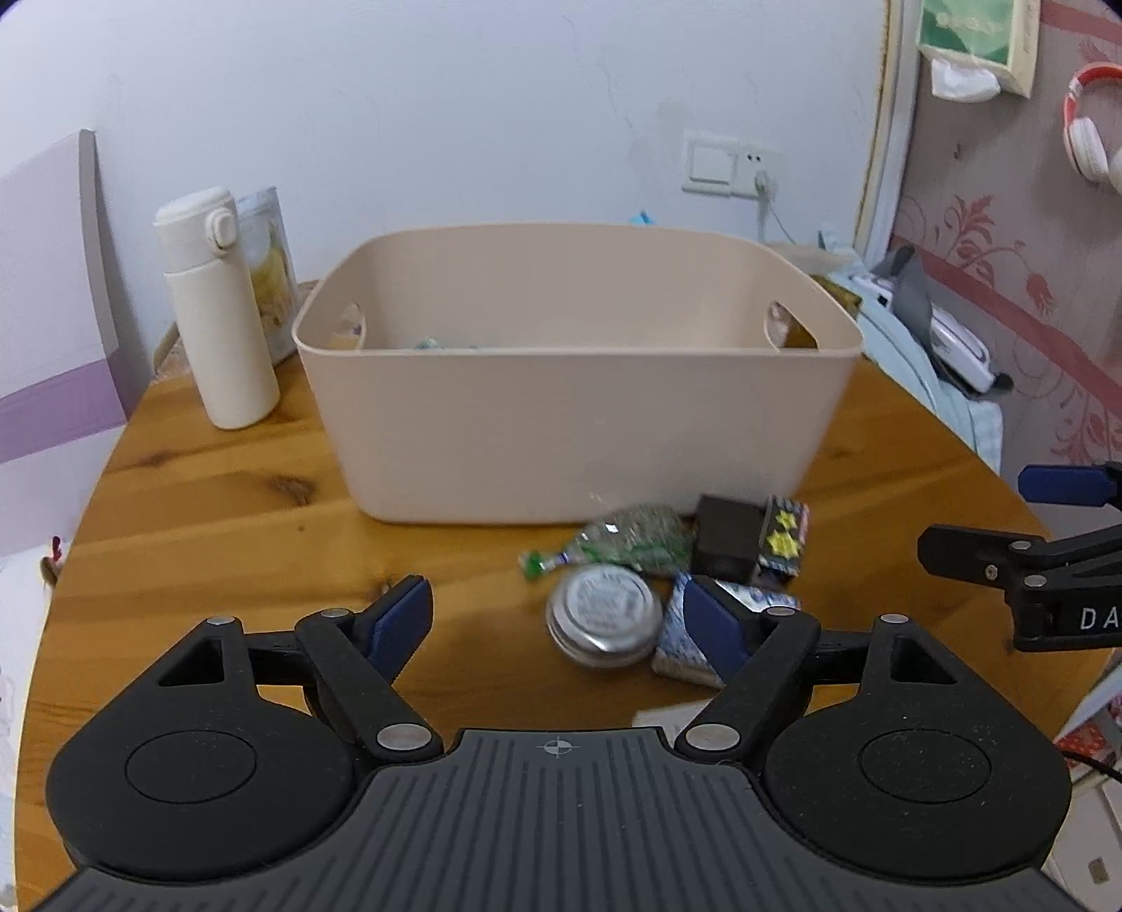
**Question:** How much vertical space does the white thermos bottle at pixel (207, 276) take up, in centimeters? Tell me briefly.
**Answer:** Its top is 17.3 centimetres up.

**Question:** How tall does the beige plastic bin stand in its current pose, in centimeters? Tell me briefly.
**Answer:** I'd say 11.8 centimetres.

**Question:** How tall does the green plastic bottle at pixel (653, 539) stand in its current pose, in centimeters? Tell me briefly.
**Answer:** It stands 3.6 centimetres high.

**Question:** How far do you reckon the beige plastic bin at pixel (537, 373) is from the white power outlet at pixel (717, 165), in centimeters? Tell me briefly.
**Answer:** ~63.0 centimetres

